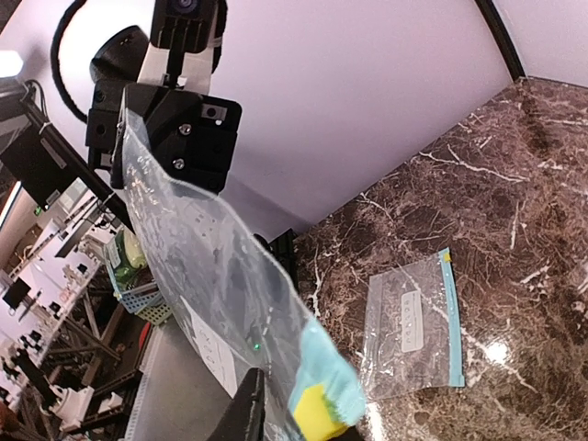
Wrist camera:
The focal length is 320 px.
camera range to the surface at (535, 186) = 355 mm
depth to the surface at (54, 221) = 3528 mm
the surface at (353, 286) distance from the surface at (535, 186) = 324 mm
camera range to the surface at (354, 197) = 723 mm
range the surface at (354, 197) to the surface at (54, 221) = 4356 mm
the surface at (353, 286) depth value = 484 mm
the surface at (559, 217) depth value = 296 mm
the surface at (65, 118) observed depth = 609 mm
